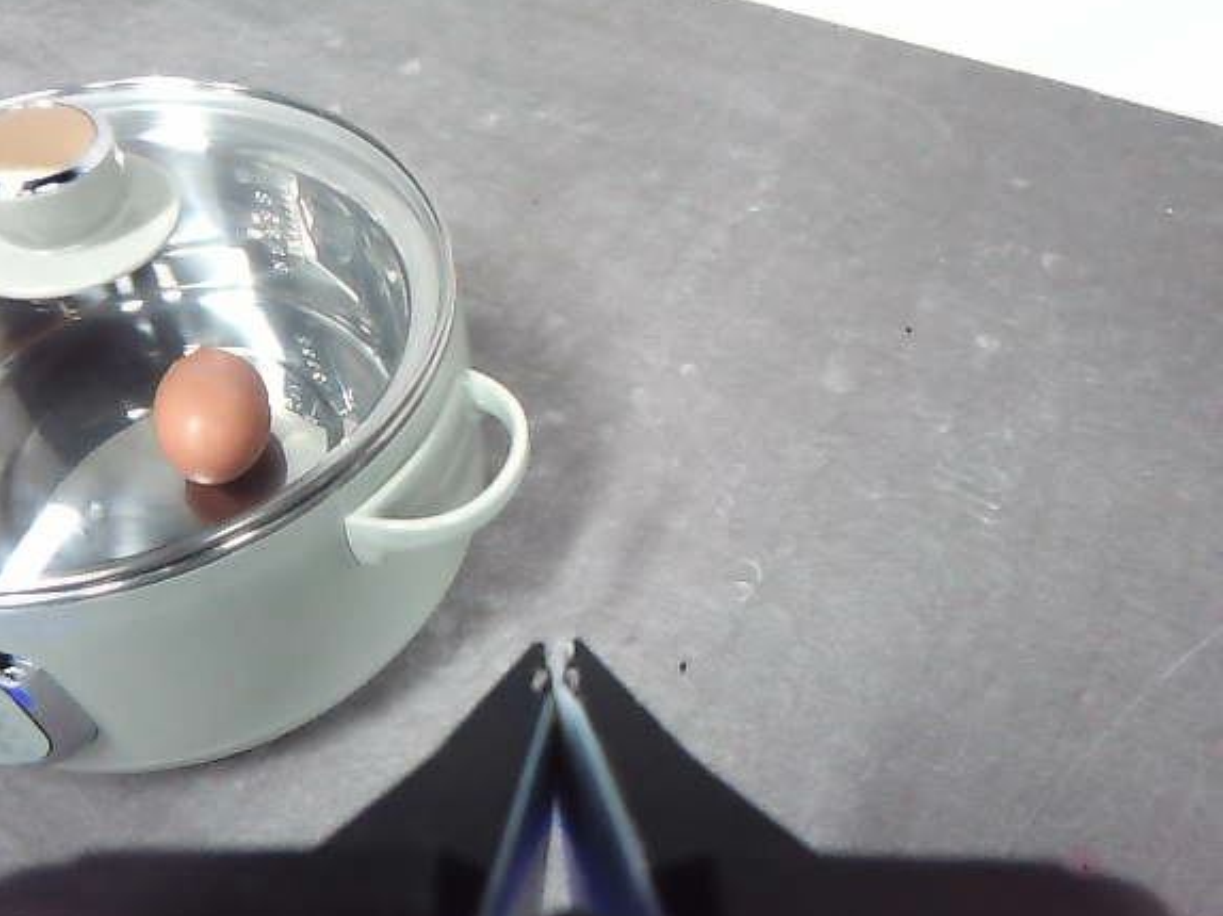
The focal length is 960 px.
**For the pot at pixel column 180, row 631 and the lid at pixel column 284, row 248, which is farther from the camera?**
lid

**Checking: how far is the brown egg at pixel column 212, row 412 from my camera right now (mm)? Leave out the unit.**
359

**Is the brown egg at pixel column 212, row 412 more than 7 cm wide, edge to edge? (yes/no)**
No

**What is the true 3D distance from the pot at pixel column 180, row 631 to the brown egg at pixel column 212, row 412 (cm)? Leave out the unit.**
11.0

